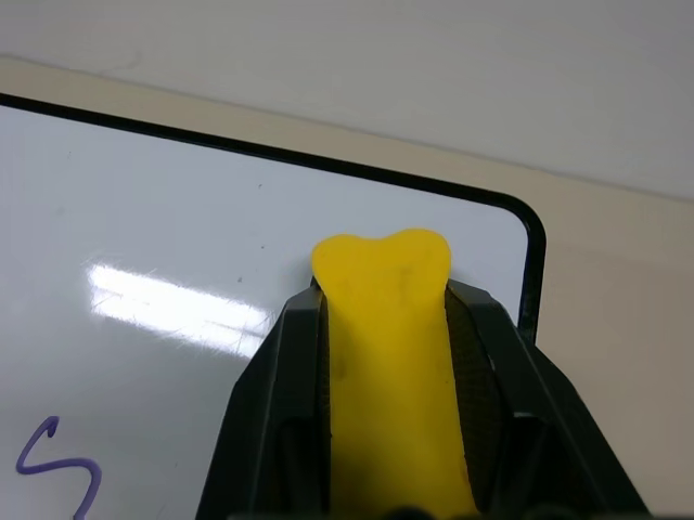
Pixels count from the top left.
Would you say the spot at (x=77, y=69) is behind the yellow eraser at (x=394, y=358), depth-wise, from the camera's view? Answer in JSON. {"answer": true}
I'd like the distance from the camera to the spot at (x=375, y=393). (Unit: cm) Answer in JSON. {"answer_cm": 9}
The spot at (x=441, y=340) nearer to the lens than the spot at (x=156, y=141)? Answer in JSON. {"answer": true}
How far off is the spot at (x=542, y=297) from whoever took this picture (cm)? Answer in JSON. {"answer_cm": 11}
the camera and the spot at (x=335, y=428) less than 12 centimetres apart? Answer in JSON. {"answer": true}
What's the distance to the spot at (x=517, y=245) from the camera position (cm)? Answer in JSON. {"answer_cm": 12}
